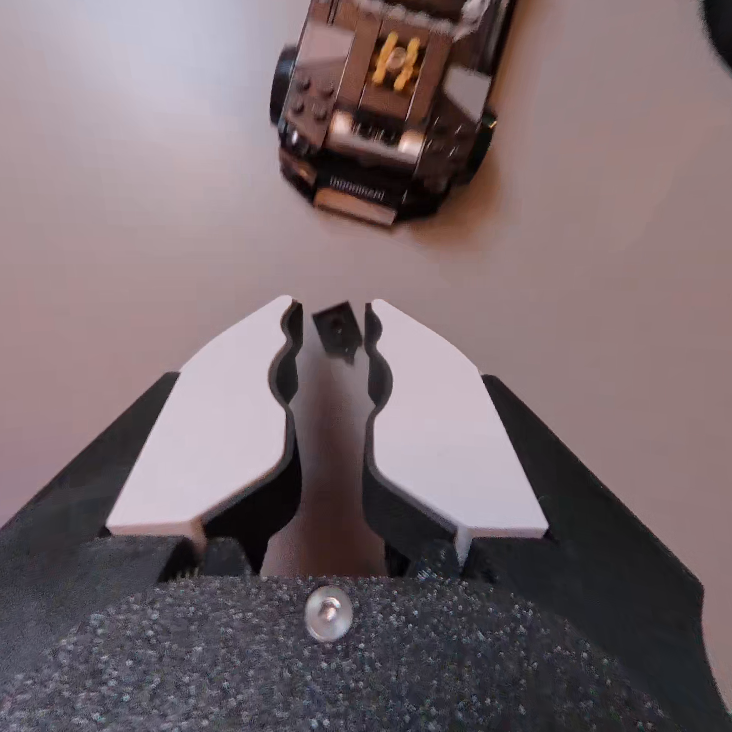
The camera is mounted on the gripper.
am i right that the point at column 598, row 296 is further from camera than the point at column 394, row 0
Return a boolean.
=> True
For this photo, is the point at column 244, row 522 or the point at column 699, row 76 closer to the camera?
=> The point at column 244, row 522.
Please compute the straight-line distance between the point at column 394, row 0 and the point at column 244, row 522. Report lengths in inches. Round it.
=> roughly 6 inches
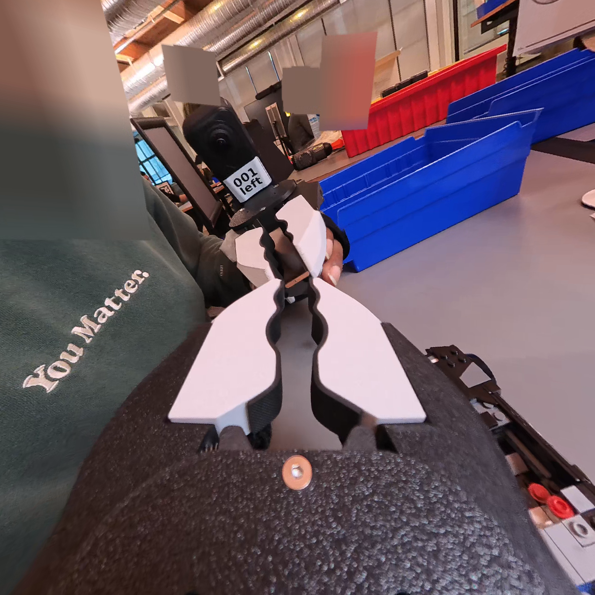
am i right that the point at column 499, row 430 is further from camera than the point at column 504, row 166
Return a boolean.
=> False
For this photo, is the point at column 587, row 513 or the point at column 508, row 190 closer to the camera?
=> The point at column 587, row 513.
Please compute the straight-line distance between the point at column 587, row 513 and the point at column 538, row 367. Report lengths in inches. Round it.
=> roughly 4 inches
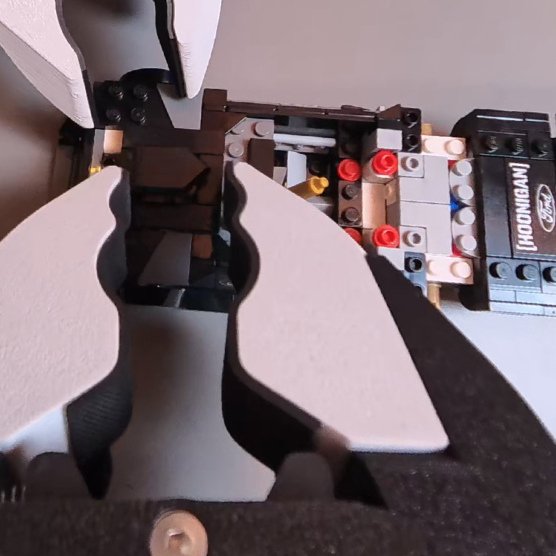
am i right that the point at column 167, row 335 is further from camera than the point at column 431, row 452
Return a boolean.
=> True
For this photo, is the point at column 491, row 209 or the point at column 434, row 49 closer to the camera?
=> The point at column 491, row 209.
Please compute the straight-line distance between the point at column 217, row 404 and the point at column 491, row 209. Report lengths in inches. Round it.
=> roughly 4 inches
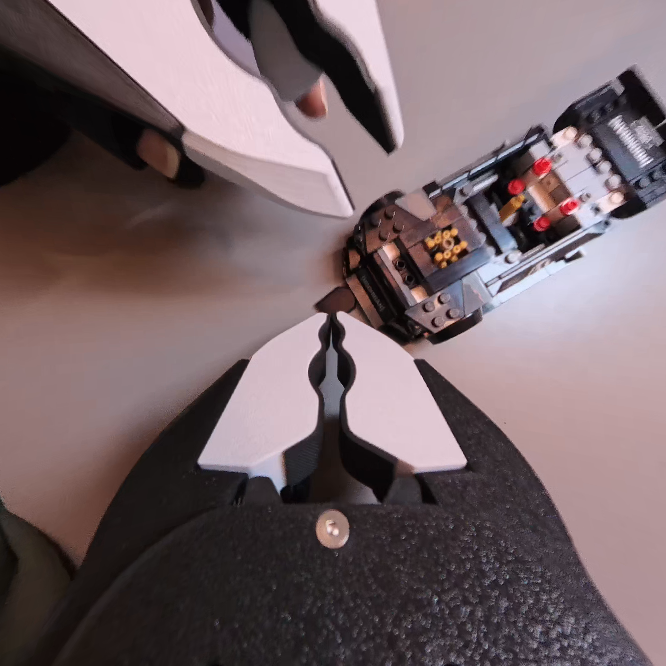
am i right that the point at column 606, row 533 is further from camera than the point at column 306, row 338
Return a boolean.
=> True
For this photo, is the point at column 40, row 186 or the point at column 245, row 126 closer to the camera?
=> The point at column 245, row 126.
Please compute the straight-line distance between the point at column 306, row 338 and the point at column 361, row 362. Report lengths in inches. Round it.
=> roughly 1 inch
